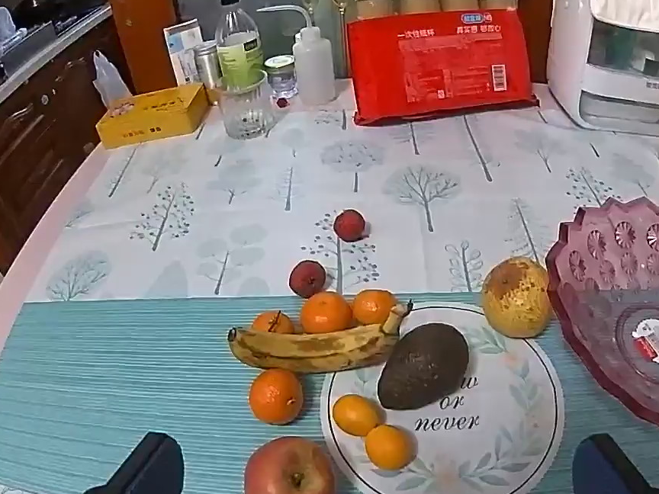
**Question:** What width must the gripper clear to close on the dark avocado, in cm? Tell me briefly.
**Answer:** Somewhere near 7.8 cm.

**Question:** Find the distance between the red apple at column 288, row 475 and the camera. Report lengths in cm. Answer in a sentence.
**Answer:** That's 29.2 cm.

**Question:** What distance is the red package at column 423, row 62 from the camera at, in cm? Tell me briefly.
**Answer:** Roughly 59.9 cm from the viewpoint.

